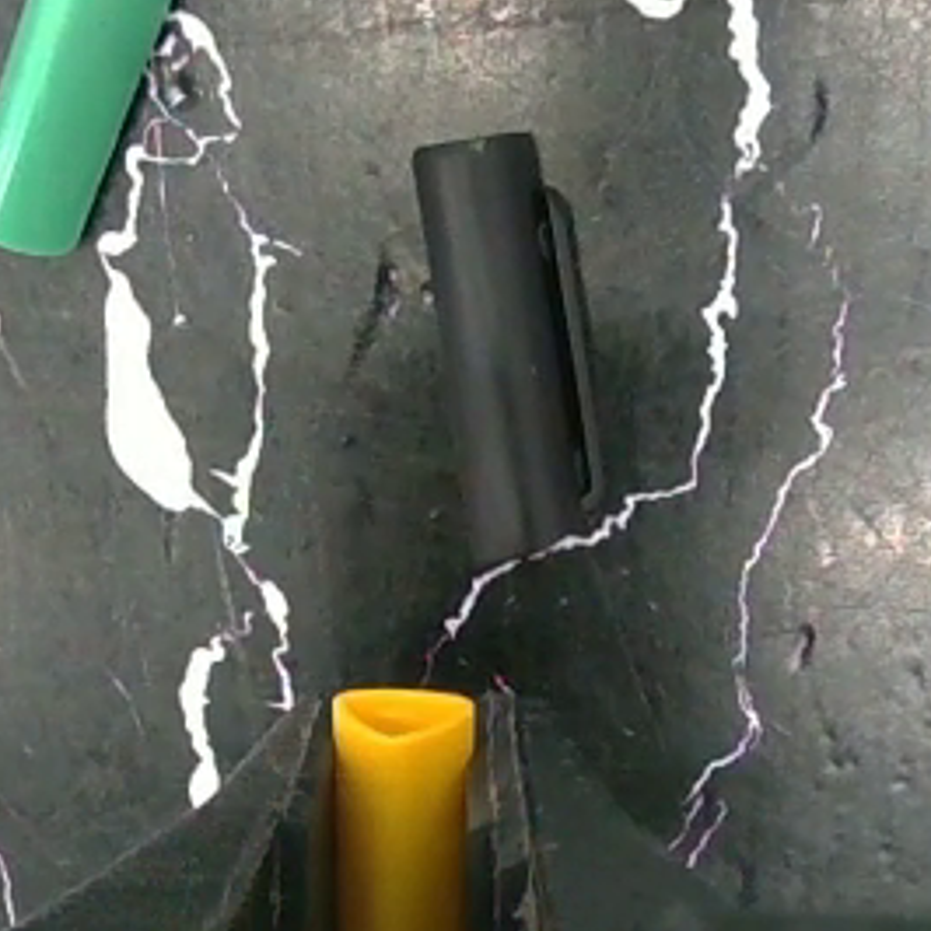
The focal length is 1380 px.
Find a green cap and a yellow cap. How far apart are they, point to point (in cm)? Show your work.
Green cap: at (92, 15), depth ≈ 12.8 cm
Yellow cap: at (397, 740), depth ≈ 12.2 cm
Offset across the image ≈ 7.3 cm
Depth offset = 12.8 - 12.2 = 0.6 cm
Straight-line distance = √(offset across the image² + depth offset²) = √(7.3² + 0.6²) = 7.3 cm
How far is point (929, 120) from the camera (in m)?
0.13
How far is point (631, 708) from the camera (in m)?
0.16
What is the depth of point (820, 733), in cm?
15.4
